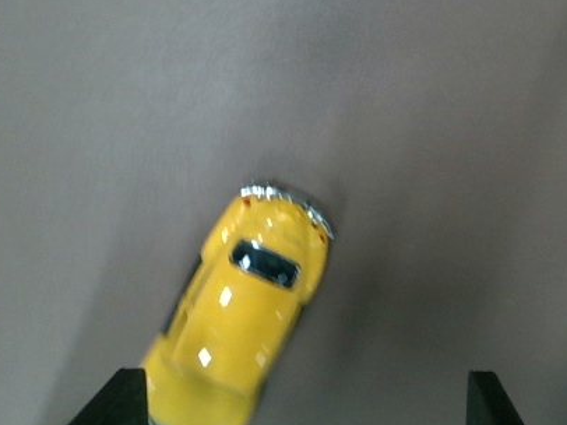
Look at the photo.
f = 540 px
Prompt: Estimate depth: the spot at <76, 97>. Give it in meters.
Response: 0.206

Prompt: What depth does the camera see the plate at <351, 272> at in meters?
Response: Not in the image.

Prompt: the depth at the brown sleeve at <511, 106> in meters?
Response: No brown sleeve in this image.

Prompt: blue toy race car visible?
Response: No.

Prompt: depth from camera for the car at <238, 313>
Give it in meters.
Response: 0.183

